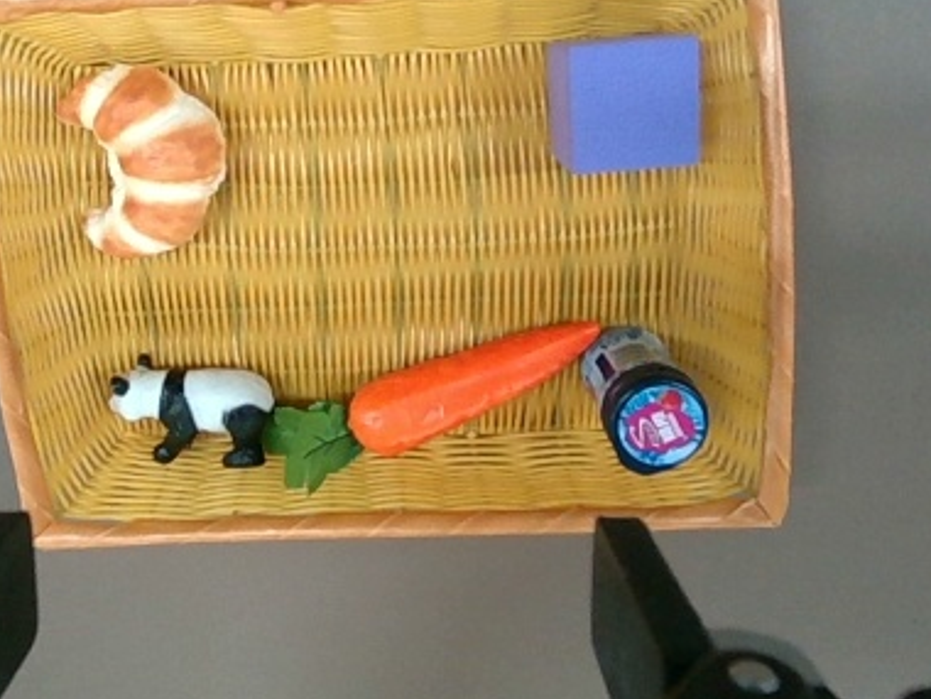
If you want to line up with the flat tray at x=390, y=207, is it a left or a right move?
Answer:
right
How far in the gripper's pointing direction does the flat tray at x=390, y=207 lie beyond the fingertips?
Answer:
about 359 millimetres
